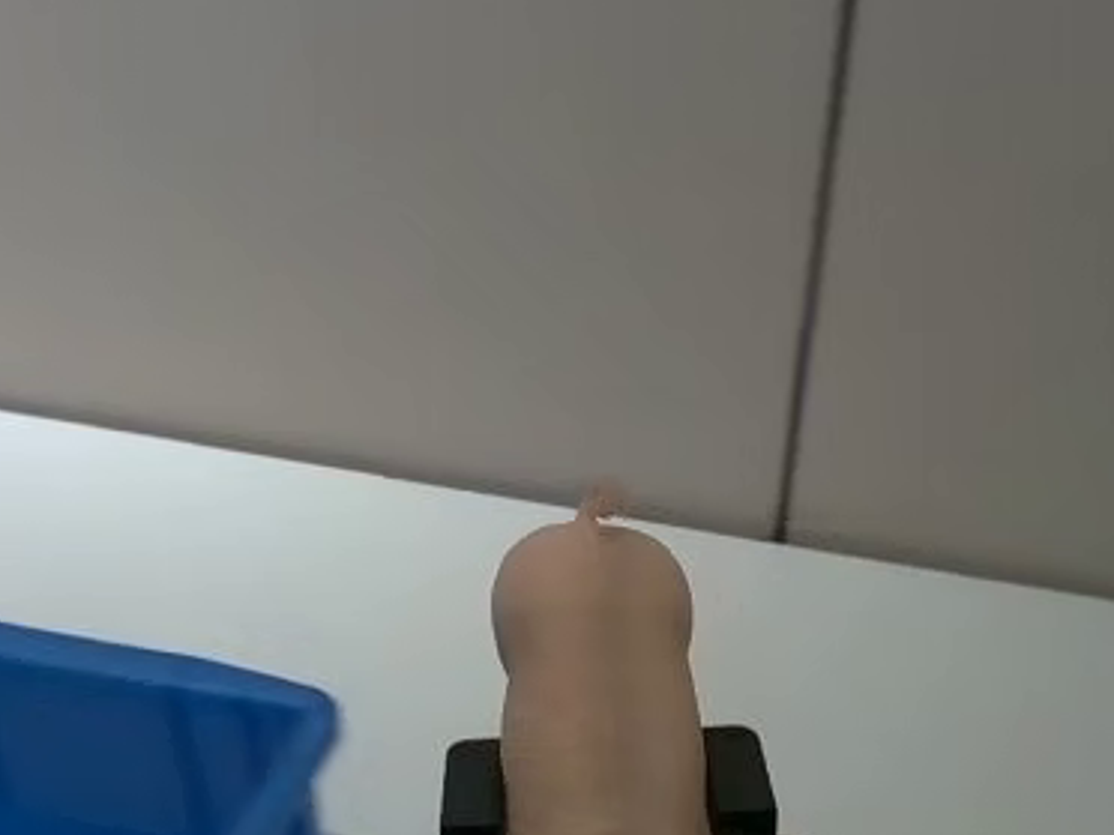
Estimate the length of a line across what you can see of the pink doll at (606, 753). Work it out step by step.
Physical size ≈ 2.7 cm
Edges: (505, 761), (702, 747)
Size in pixels = √((702 - 505)² + (761 - 747)²) = 197 px
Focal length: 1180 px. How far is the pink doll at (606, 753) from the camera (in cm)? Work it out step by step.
Depth = focal length · physical size / size in pixels = 1180 · 2.7 / 197 = 16.2 cm
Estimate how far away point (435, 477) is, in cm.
59.5
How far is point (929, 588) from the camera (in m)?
0.517
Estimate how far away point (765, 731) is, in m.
0.438
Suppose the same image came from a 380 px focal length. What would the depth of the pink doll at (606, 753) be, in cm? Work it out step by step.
Depth = focal length · physical size / size in pixels = 380 · 2.7 / 197 = 5.2 cm
